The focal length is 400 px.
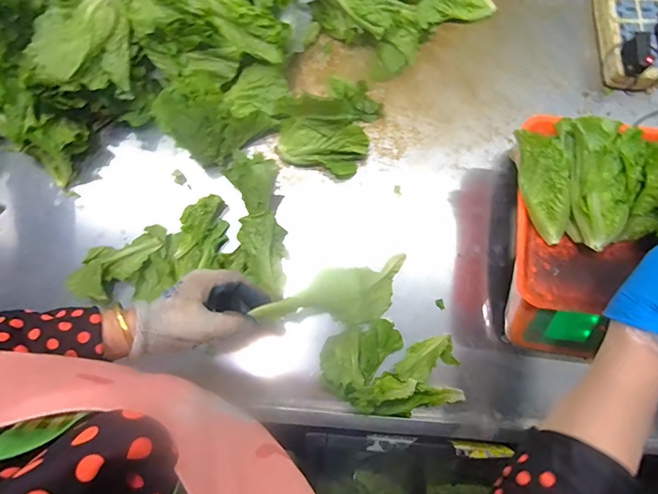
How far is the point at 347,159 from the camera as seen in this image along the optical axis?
592 mm

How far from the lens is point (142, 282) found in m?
0.569

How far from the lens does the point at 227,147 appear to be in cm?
58.6

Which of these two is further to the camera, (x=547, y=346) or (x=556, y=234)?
(x=547, y=346)

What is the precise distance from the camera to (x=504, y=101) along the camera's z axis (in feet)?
1.987

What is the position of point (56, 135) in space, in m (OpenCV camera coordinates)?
(-0.378, -0.155, 0.577)

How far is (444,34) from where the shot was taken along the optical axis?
0.633m

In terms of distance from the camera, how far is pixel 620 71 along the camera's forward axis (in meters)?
0.589

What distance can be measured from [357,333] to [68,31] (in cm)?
53.1

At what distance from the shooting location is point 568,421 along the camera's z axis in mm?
322

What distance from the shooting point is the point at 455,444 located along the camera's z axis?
510 mm

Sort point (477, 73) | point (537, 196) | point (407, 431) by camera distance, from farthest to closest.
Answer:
point (477, 73) > point (407, 431) > point (537, 196)

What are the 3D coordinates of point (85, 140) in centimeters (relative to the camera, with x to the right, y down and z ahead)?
(-34.7, -15.3, 59.3)

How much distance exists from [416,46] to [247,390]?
1.865 feet

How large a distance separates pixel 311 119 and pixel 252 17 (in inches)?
5.88

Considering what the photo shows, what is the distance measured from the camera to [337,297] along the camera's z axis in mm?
470

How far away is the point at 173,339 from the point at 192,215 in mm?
226

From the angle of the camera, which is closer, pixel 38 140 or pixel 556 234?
pixel 556 234

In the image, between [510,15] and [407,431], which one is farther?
[510,15]

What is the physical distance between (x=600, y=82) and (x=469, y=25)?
0.228 m

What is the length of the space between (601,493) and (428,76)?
56.3 cm

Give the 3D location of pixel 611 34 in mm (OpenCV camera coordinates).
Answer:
(443, -331, 609)

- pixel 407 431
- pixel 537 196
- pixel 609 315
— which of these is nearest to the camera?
pixel 609 315
